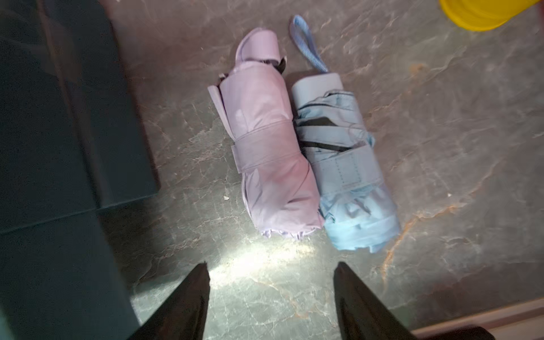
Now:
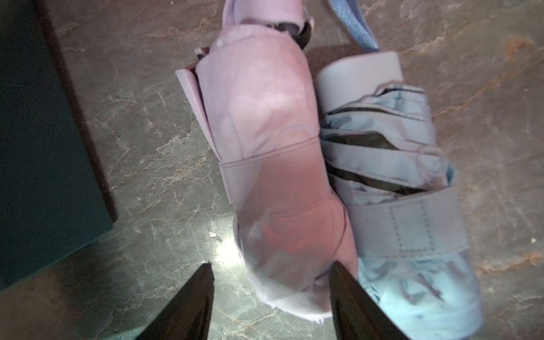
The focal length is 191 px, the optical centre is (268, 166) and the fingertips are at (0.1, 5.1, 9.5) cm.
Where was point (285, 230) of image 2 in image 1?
[272, 172]
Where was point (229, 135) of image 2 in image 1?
[240, 119]
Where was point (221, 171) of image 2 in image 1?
[233, 151]
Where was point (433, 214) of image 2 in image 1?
[358, 160]
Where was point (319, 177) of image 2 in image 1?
[292, 141]
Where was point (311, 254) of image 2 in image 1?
[288, 185]
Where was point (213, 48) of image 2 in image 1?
[231, 73]
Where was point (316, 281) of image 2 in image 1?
[293, 203]
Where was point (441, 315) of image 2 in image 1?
[370, 224]
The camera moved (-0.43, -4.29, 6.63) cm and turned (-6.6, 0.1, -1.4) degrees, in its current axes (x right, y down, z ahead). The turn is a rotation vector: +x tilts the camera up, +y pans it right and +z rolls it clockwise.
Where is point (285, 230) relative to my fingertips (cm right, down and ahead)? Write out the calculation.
Same point in image 1: (272, 172)
Lens distortion: small
With the camera's turn undone = (272, 172) rotated by (6.6, -0.1, 1.4) degrees = (272, 150)
Shift in y = 150 - 230 = -80 px
Pixels from centre = 150 - 166 = -16 px
Depth = (focal length * move down - pixels from centre * move ahead) / shift = (191 * (-4.29) - (-16) * 6.63) / (-80) = (-819.39 - (-106.08)) / (-80) = -713.31 / (-80) = 8.9 cm
Right of the camera ~ 0.8 cm
Down from the camera ~ 2.8 cm
From the fingertips = (right, down, depth) - fingertips = (0.8, 2.8, 8.9) - (0.1, 5.1, 9.5) = (0.7, -2.3, -0.6) cm
Between the fingers? no
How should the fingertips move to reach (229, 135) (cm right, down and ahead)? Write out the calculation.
Same point in image 1: (240, 119)
Lens distortion: small, but non-square pixels can throw off triangulation
Estimated depth ~ 9.5 cm
Right of the camera = (x - centre x) * depth / focal length = (229 - 268) * 9.5 / 191 = -1.9 cm
Down from the camera = (y - centre y) * depth / focal length = (135 - 166) * 9.5 / 191 = -1.5 cm
From the fingertips = (right, down, depth) - fingertips = (-1.9, -1.5, 9.5) - (0.1, 5.1, 9.5) = (-2.0, -6.6, 0.0) cm
Between the fingers? no
